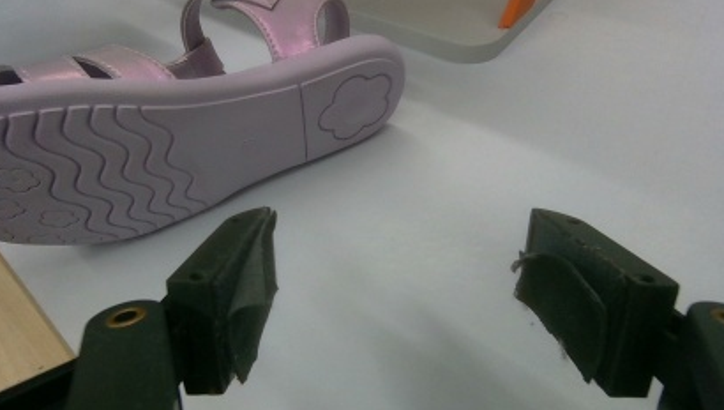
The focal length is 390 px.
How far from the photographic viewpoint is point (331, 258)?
0.16 metres

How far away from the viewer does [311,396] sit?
4.99 inches

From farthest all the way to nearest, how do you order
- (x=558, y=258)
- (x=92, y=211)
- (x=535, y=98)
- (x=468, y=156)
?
(x=535, y=98) → (x=468, y=156) → (x=92, y=211) → (x=558, y=258)

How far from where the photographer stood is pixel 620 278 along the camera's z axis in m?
0.07

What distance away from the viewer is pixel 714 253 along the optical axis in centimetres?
15.1

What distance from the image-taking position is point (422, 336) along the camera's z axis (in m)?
0.14

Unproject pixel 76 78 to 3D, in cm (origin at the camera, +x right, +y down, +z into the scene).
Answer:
(-8.7, -3.8, 11.6)

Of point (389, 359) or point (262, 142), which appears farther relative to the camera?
point (262, 142)

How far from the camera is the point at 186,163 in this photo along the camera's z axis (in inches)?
5.83

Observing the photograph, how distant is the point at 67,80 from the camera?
4.52 inches

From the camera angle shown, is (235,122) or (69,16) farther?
(69,16)

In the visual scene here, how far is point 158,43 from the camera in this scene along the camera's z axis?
0.900ft

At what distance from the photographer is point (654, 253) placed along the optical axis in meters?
0.15

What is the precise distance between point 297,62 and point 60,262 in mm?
132

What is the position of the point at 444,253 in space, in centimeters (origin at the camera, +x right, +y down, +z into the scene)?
(3.4, 2.0, 15.7)

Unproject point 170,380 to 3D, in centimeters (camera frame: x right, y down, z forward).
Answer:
(-2.5, 2.3, 5.0)

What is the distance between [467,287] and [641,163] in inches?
4.40

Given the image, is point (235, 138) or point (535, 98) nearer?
point (235, 138)

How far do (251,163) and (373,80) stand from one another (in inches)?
2.54

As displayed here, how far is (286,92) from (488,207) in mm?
98

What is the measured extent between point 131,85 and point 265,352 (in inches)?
3.92

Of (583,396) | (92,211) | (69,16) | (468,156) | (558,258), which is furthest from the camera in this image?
(69,16)

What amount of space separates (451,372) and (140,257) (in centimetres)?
13.4
